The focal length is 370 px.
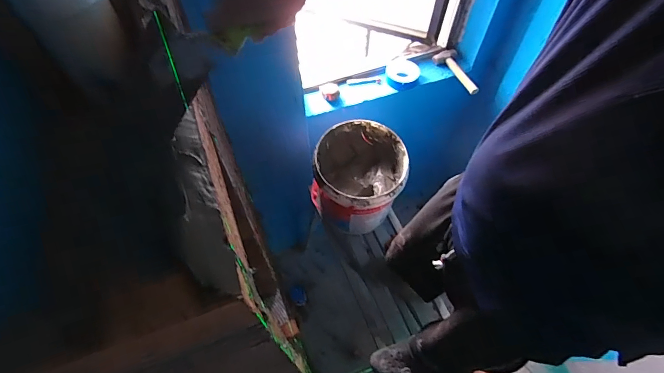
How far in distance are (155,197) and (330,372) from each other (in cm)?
154.8

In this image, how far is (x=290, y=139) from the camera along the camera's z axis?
1475 mm

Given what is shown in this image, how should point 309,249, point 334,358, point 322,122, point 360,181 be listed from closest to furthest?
1. point 360,181
2. point 322,122
3. point 334,358
4. point 309,249

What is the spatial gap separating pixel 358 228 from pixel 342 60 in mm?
1336

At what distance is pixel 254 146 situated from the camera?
55.17 inches

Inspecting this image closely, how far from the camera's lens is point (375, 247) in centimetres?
142.8

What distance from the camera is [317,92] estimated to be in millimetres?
1451

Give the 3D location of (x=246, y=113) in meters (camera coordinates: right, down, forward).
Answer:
(-0.313, -0.266, 1.355)

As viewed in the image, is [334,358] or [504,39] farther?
[334,358]

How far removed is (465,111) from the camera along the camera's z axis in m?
1.542

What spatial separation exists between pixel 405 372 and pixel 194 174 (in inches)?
42.28

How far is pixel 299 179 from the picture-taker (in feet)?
4.962

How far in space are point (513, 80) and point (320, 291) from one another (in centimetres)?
145.0

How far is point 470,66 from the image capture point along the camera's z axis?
4.994 feet

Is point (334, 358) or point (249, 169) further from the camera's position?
point (334, 358)

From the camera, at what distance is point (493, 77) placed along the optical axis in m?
1.479

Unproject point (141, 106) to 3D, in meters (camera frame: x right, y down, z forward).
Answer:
(-0.292, -0.123, 0.568)

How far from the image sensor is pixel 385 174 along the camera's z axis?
4.352ft

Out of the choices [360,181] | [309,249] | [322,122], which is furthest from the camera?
[309,249]

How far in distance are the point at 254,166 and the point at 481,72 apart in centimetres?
98.4

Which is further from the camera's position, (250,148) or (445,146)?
(445,146)

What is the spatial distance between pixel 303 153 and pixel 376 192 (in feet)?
1.240

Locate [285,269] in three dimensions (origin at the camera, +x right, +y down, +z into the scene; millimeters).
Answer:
(-275, 496, 2197)
